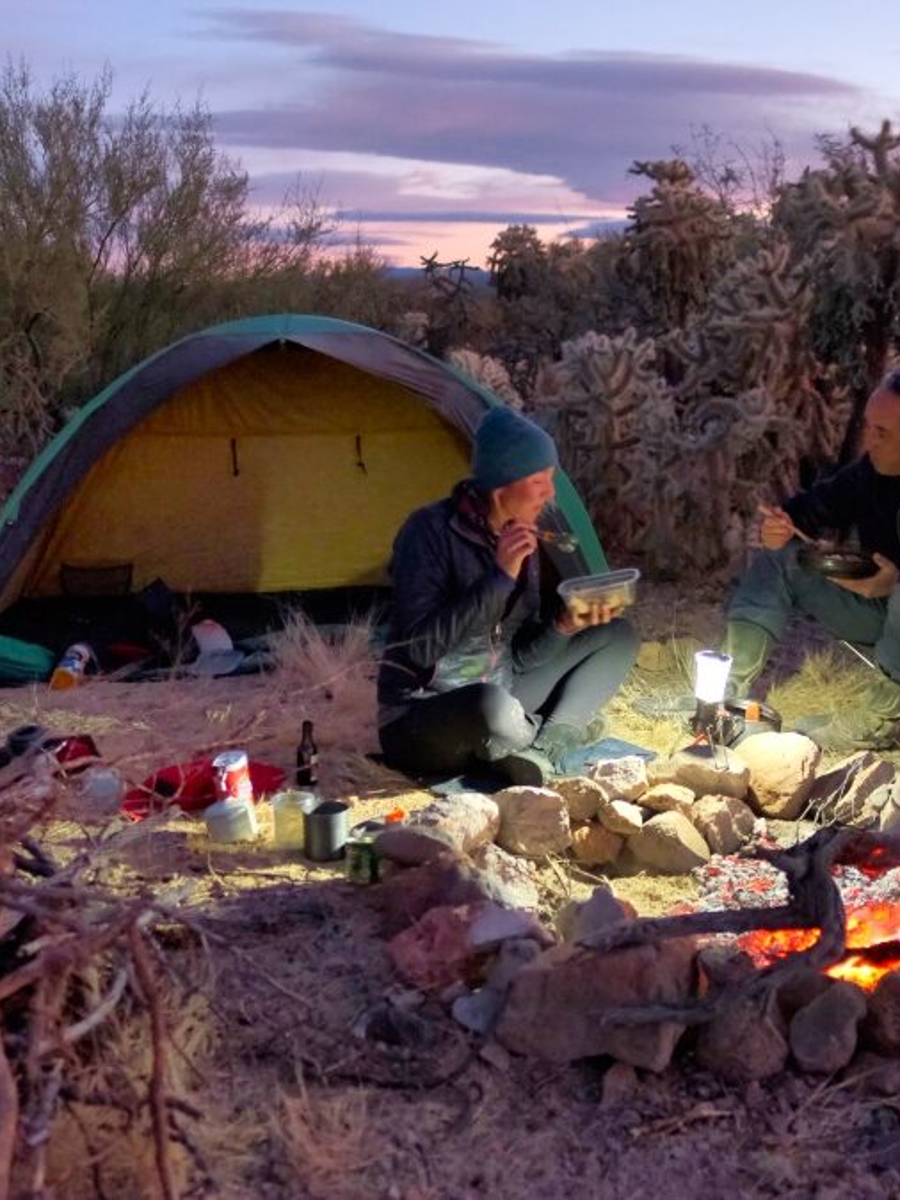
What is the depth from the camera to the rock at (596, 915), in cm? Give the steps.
Opposite edges: (557, 933), (630, 903)
Real span across the line of sight ≈ 17.6 cm
Span in the image = sqrt((630 - 557)^2 + (933 - 903)^2) = 79 px
Focal length ≈ 1400 px
Depth = focal length * real span / span in the image = 1400 * 17.6 / 79 = 311.9 cm
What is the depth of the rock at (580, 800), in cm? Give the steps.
Opposite edges: (568, 777), (595, 819)
Real span across the line of sight ≈ 14.1 cm
Span in the image = sqrt((595 - 568)^2 + (819 - 777)^2) = 50 px
Depth = focal length * real span / span in the image = 1400 * 14.1 / 50 = 394.8 cm
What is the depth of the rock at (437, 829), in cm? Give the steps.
Opposite edges: (375, 840), (499, 819)
Real span across the line of sight ≈ 33.1 cm
Span in the image = sqrt((499 - 375)^2 + (840 - 819)^2) = 126 px
Depth = focal length * real span / span in the image = 1400 * 33.1 / 126 = 367.8 cm
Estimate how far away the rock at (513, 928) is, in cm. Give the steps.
Opposite edges: (466, 942), (550, 935)
Real span across the line of sight ≈ 18.3 cm
Span in the image = sqrt((550 - 466)^2 + (942 - 935)^2) = 84 px
Depth = focal length * real span / span in the image = 1400 * 18.3 / 84 = 305.0 cm
